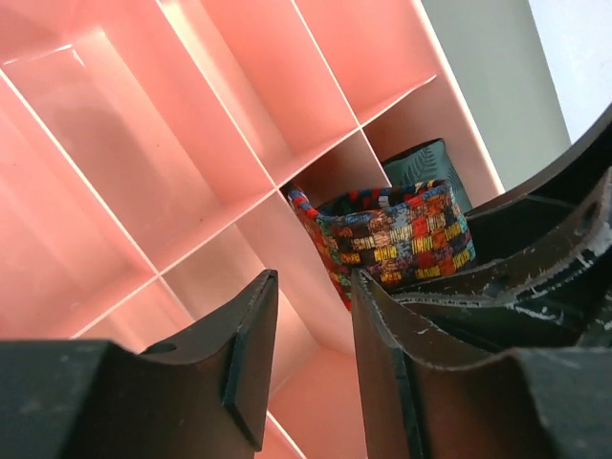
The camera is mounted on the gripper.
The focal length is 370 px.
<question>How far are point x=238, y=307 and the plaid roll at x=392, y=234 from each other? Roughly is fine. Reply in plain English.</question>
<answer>The estimated distance from the plaid roll at x=392, y=234 to point x=238, y=307 is 6 centimetres.</answer>
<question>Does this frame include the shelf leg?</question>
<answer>No</answer>
